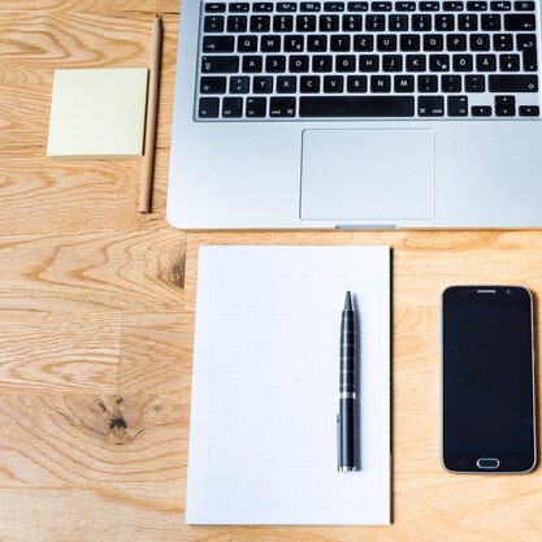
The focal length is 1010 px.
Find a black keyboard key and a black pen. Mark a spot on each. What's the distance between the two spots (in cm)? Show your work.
Black keyboard key: pixel (356, 107), depth: about 80.8 cm
Black pen: pixel (347, 389), depth: about 76.0 cm
Difference in the image plane: about 22.0 cm
Depth difference = 80.8 - 76.0 = 4.8 cm
Total distance = sqrt(difference in the image plane^2 + depth difference^2) = sqrt(22.0^2 + 4.8^2) = 22.5 cm
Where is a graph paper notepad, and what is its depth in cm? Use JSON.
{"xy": [287, 386], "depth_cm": 77.5}
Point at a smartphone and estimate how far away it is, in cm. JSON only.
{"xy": [488, 380], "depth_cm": 77.0}
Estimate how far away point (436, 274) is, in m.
0.796
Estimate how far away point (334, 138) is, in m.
0.805
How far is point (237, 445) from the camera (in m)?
0.767
